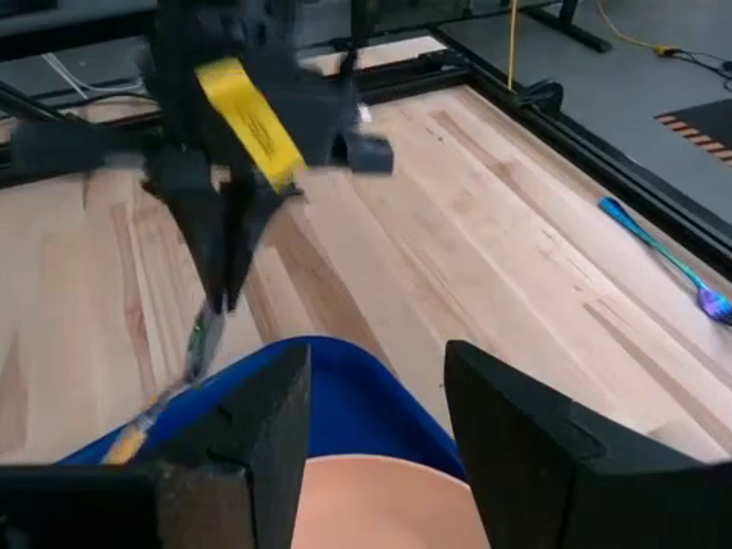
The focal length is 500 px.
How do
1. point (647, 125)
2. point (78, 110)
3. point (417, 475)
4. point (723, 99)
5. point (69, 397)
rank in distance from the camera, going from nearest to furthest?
point (417, 475), point (69, 397), point (78, 110), point (647, 125), point (723, 99)

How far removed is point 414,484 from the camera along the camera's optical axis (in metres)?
0.302

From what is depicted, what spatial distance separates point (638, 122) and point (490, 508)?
2.972 metres

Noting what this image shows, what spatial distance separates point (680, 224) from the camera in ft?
1.636

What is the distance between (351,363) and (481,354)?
0.937 ft

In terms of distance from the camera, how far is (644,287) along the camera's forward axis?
1.498 ft

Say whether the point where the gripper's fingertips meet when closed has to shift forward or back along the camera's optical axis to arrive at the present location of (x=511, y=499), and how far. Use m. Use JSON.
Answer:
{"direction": "back", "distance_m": 0.033}

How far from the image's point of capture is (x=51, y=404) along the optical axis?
1.176 feet

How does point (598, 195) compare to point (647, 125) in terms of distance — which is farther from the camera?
point (647, 125)

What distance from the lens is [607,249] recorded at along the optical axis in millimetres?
492

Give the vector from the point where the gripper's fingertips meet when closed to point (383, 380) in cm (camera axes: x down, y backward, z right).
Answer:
(5.8, -25.0, 0.8)

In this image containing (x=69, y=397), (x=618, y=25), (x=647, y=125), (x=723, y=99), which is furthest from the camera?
(x=618, y=25)

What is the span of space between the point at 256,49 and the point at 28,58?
2.807 ft

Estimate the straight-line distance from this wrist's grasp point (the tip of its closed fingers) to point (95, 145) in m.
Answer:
0.165

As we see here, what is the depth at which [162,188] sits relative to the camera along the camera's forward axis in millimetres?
223

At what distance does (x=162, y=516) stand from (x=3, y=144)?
73.5 cm

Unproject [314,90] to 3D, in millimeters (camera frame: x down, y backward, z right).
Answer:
(-70, -189, -20)

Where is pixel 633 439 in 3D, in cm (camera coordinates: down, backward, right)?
(2.2, -6.6, 3.5)

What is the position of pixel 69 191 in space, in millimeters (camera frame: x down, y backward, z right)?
(-96, -548, -343)

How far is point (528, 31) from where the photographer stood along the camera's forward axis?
3483 mm

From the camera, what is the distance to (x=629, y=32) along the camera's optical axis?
3.470 metres

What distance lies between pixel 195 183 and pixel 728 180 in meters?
2.625

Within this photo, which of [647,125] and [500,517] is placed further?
[647,125]

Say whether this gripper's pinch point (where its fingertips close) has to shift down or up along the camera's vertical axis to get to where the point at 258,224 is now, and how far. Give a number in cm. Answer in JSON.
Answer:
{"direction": "up", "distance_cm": 4.5}

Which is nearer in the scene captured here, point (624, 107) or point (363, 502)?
point (363, 502)

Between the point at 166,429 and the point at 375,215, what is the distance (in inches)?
11.61

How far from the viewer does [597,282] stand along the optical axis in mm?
461
